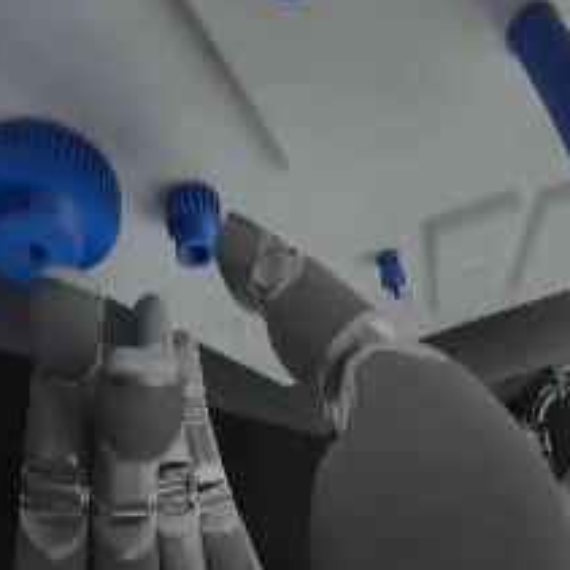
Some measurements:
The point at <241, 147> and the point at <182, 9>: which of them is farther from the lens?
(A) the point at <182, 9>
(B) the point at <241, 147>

B

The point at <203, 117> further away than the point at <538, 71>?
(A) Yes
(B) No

A

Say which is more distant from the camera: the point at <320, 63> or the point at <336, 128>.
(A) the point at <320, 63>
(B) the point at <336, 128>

B

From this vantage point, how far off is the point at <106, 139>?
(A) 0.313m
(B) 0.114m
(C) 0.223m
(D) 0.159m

B

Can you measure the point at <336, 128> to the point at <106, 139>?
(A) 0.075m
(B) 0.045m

A

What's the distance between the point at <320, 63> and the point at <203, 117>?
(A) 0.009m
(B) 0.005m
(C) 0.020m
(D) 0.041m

D

